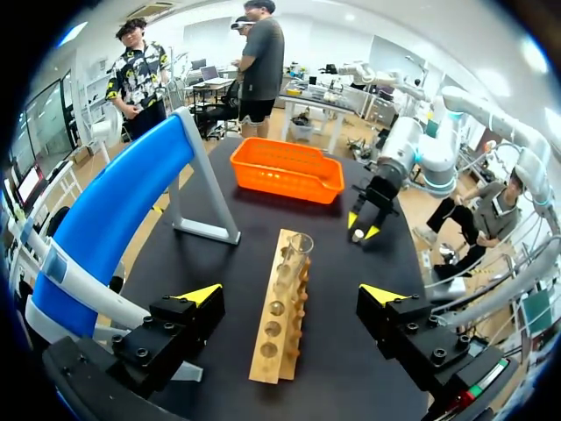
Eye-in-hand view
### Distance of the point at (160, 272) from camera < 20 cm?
no

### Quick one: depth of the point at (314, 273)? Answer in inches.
Roughly 14.4 in from the viewpoint.

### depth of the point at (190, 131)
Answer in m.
Depth: 0.203 m.

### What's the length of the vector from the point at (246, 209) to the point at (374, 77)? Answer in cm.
Looks like 158.0 cm.

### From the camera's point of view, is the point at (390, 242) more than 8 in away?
yes

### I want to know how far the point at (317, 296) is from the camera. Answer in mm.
The depth is 335 mm.

